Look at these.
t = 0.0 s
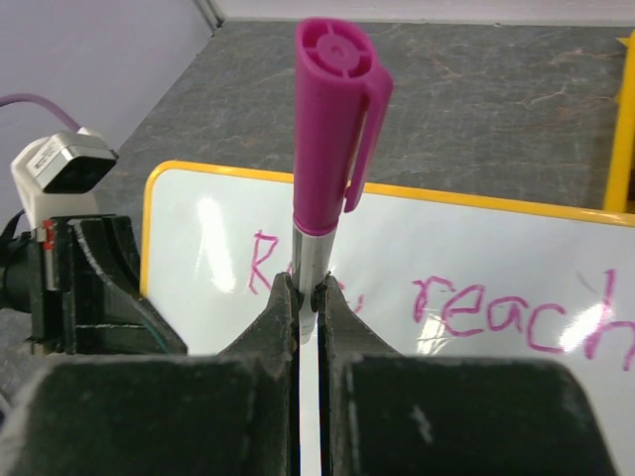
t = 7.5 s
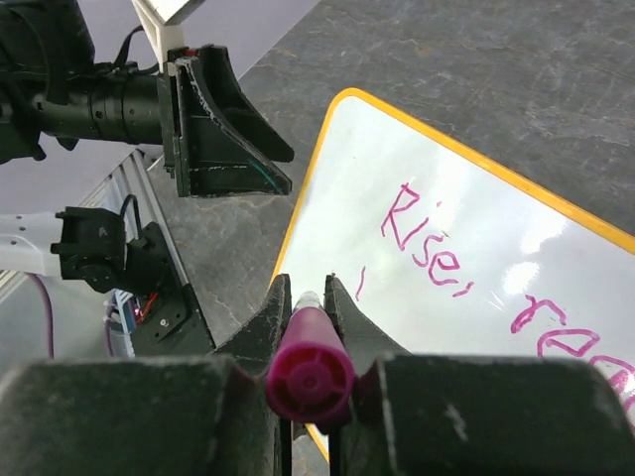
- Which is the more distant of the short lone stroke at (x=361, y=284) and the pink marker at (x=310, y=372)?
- The short lone stroke.
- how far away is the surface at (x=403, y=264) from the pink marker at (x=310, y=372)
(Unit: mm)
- 197 millimeters.
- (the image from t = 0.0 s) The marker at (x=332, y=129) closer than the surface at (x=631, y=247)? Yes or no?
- Yes.
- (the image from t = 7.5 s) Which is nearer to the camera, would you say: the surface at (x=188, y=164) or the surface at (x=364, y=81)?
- The surface at (x=188, y=164).
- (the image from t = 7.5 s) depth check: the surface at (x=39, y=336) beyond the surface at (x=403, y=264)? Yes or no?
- Yes.
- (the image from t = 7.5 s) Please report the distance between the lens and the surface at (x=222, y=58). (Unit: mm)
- 334 millimeters.
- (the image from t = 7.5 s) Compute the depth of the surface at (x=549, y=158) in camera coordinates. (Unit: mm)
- 369 millimeters.
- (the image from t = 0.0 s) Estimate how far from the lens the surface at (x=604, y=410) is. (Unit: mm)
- 167 millimeters.
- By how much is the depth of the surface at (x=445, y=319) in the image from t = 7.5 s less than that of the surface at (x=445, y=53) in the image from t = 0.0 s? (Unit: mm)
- 279 millimeters.
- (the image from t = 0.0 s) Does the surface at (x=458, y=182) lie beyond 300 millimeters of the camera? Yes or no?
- Yes.
